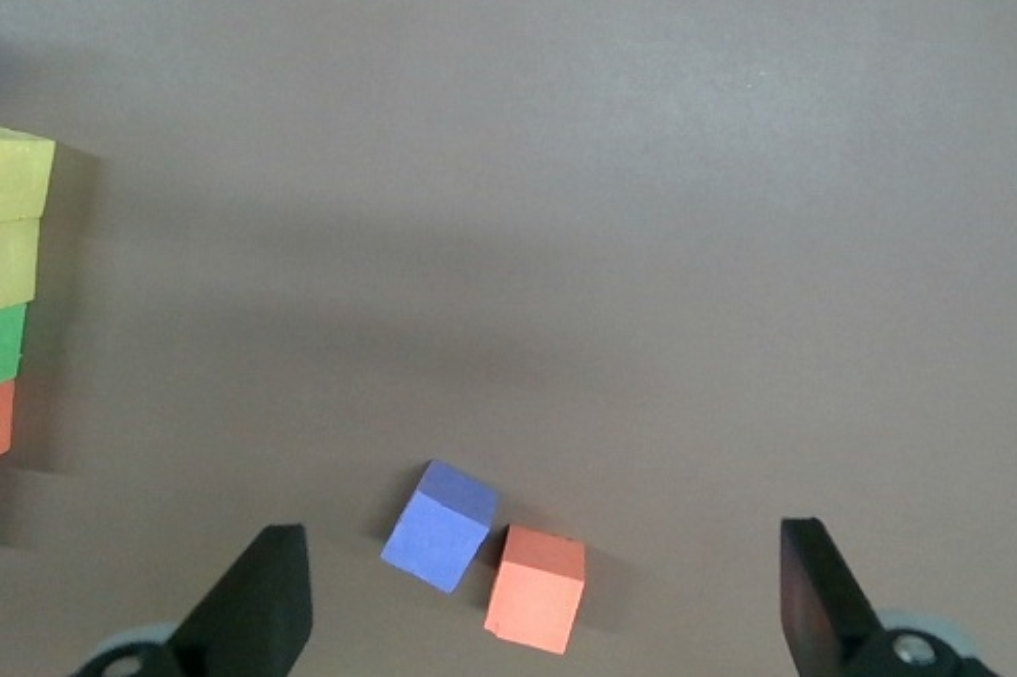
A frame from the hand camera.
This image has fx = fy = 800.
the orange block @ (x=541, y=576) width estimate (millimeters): 60
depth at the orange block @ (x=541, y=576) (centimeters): 57.8
